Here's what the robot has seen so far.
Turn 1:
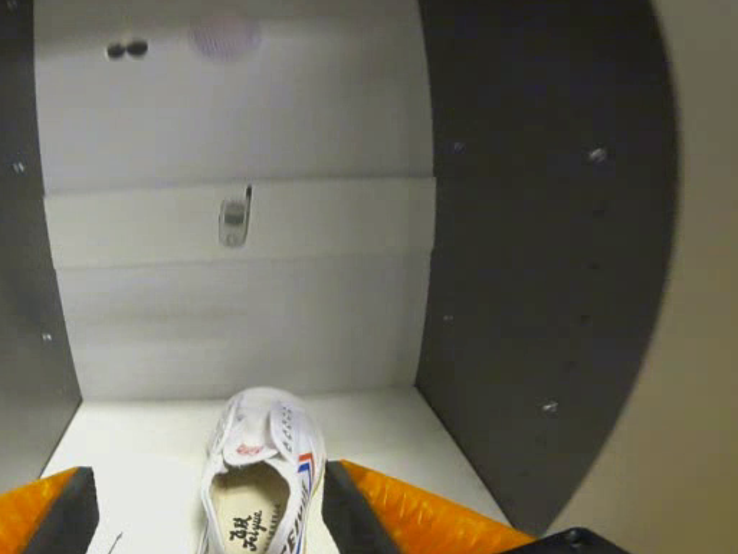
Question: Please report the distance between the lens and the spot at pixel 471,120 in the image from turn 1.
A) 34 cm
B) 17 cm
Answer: A

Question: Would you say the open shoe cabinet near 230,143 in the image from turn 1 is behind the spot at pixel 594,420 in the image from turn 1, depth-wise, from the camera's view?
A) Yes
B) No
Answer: A

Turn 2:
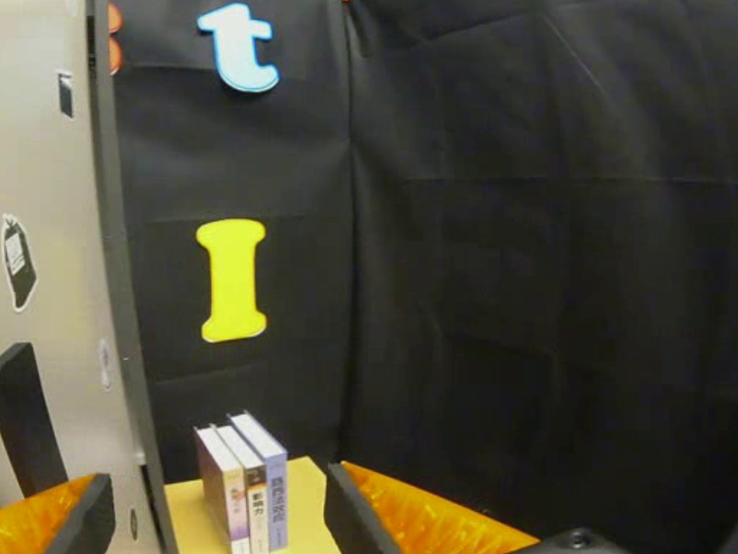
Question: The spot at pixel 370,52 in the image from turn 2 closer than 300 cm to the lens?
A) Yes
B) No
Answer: A

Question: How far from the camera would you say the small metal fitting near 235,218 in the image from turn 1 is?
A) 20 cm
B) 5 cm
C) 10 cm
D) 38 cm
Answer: D

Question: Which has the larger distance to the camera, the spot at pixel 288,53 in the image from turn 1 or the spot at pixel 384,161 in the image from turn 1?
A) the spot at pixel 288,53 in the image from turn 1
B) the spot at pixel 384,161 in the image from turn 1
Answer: B

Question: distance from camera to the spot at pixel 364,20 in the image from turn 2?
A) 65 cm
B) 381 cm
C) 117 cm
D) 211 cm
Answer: C

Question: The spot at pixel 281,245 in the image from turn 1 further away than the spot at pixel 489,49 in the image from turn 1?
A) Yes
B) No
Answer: A

